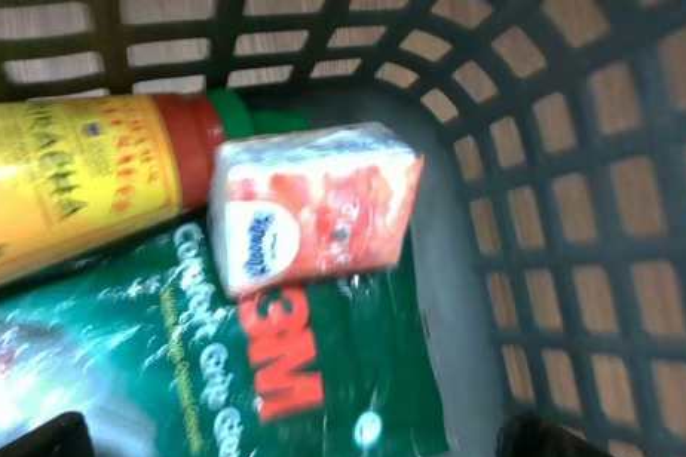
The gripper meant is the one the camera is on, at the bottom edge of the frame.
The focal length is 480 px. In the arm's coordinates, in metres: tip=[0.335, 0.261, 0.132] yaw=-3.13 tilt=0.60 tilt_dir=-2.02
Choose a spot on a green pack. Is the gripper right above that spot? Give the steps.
Green pack: at (279, 383)
Going straight down, the gripper lands at: (224, 368)
Error right in the image: about 0.023 m
Error up in the image: about -0.007 m
Image right, in the arm's axes = (cos(yaw), sin(yaw)) = (cos(-3.13), sin(-3.13)) = (-1.000, -0.012)
Image up, in the arm's axes = (-sin(yaw), cos(yaw)) = (0.012, -1.000)
Move = error right * image right + error up * image up = 0.023 * (-1.000, -0.012) + (-0.007) * (0.012, -1.000) = (-0.023, 0.007) m
Target = tip + move = (0.335, 0.261) + (-0.023, 0.007) = (0.312, 0.268) m
Length of the move = sqrt((-0.023)^2 + 0.007^2) = 0.024 m
Lined up (within 0.02 m)? 0.024 >= 0.02, so no
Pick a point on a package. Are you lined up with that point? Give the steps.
Package: at (312, 192)
Going straight down, the gripper lands at: (224, 368)
Error right in the image: about 0.022 m
Error up in the image: about 0.064 m
Image right, in the arm's axes = (cos(yaw), sin(yaw)) = (cos(-3.13), sin(-3.13)) = (-1.000, -0.012)
Image up, in the arm's axes = (-sin(yaw), cos(yaw)) = (0.012, -1.000)
Move = error right * image right + error up * image up = 0.022 * (-1.000, -0.012) + 0.064 * (0.012, -1.000) = (-0.021, -0.064) m
Target = tip + move = (0.335, 0.261) + (-0.021, -0.064) = (0.314, 0.197) m
Length of the move = sqrt((-0.021)^2 + (-0.064)^2) = 0.067 m
Lined up (within 0.02 m)? 0.067 >= 0.02, so no
